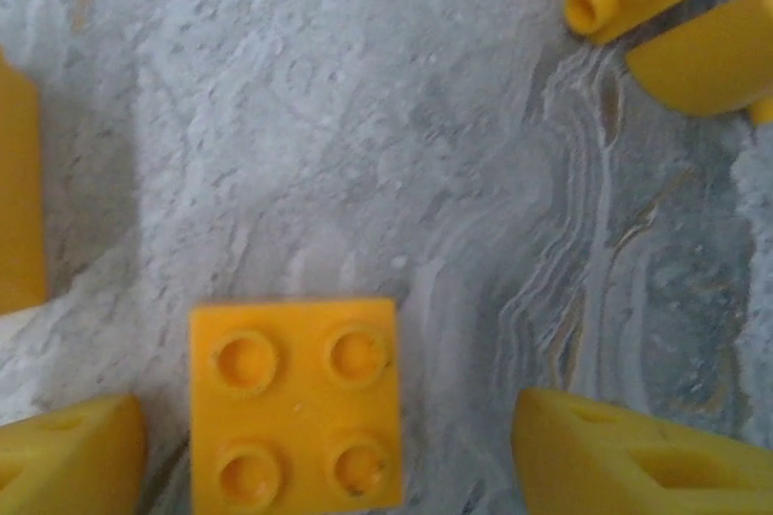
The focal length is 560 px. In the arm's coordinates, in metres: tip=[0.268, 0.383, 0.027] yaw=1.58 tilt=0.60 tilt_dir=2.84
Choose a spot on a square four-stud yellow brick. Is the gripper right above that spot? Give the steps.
Square four-stud yellow brick: pixel (294, 414)
Spot straight below the gripper: (330, 418)
Gap right in the picture ≈ -0.008 m
Gap up in the picture ≈ 0.003 m
Picture right, in the arm's axes = (cos(yaw), sin(yaw)) = (cos(1.58), sin(1.58)) = (-0.009, 1.000)
Picture up, in the arm's axes = (-sin(yaw), cos(yaw)) = (-1.000, -0.009)
Move = gap right · picture right + gap up · picture up = -0.008 · (-0.009, 1.000) + 0.003 · (-1.000, -0.009) = (-0.003, -0.008) m
Goal = tip + move = (0.268, 0.383) + (-0.003, -0.008) = (0.265, 0.375) m
Distance to move = √((-0.003)² + (-0.008)²) = 0.009 m
Lined up (within 0.02 m)? 0.009 < 0.02, so yes
